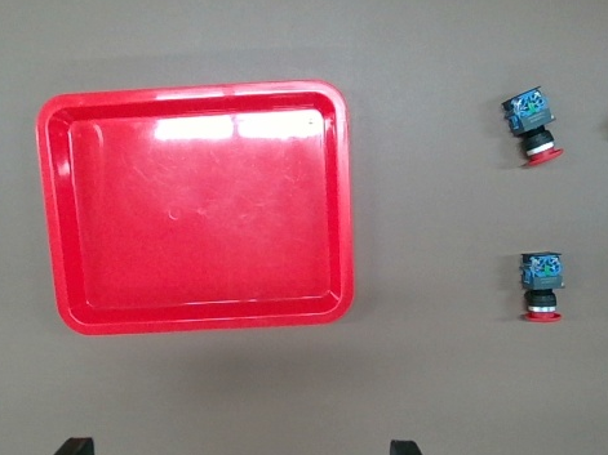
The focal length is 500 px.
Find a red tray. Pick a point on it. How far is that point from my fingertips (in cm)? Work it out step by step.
Where the fingertips would meet: at (243, 450), depth ~ 16.4 cm
Red tray: at (194, 205), depth ~ 58.5 cm
Forward = object depth - fingertip depth = 58.5 - 16.4 = 42.1 cm
Right of the fingertips ~ -8.4 cm
Down from the fingertips ~ -12.8 cm
Distance = sqrt(forward**2 + right**2 + down**2) = sqrt(42.1**2 + (-8.4)**2 + (-12.8)**2) = 44.8 cm
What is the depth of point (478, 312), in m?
0.61
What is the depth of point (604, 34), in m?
0.55
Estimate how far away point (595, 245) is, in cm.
59.2
